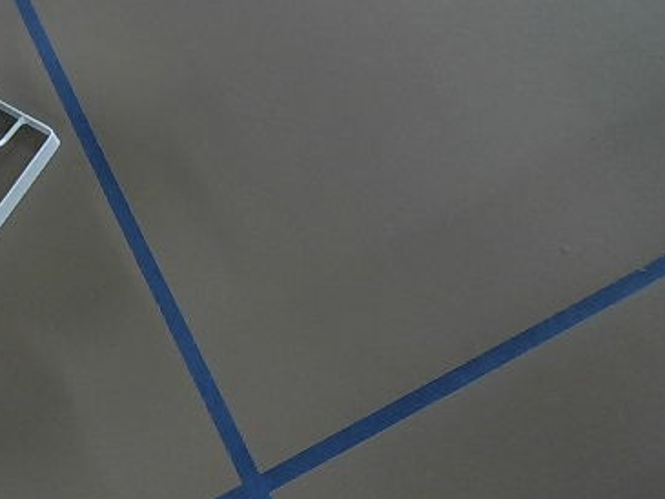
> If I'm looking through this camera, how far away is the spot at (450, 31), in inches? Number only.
20.7
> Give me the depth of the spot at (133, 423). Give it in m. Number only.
0.449
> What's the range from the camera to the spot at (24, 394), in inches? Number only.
17.9
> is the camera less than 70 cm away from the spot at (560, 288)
yes
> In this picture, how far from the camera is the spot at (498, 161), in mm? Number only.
497
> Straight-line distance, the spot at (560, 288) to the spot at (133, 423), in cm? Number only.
23.9
